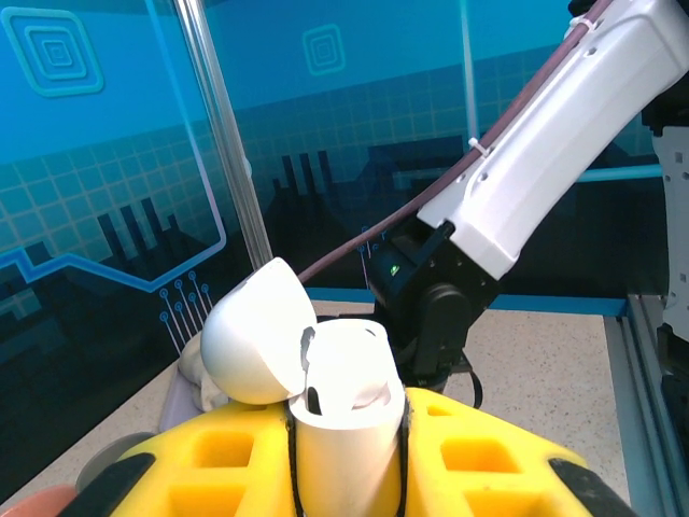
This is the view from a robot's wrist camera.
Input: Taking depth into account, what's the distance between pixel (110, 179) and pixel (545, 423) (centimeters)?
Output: They're about 72.5 cm apart.
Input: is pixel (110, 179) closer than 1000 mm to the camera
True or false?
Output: True
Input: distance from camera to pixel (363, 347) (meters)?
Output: It's about 0.086 m away.
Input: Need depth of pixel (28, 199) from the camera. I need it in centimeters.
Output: Around 57.6 cm.
